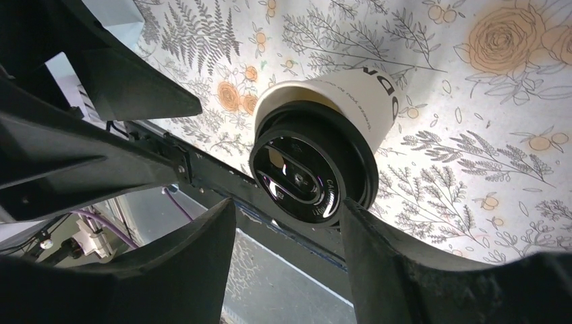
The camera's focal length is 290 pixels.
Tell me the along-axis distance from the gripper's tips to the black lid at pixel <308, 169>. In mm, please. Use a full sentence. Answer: The axial distance from the jaws to the black lid at pixel <308, 169> is 23 mm.
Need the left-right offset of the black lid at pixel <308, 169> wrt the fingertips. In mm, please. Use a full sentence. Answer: The lateral offset of the black lid at pixel <308, 169> from the gripper fingertips is 12 mm to the right.
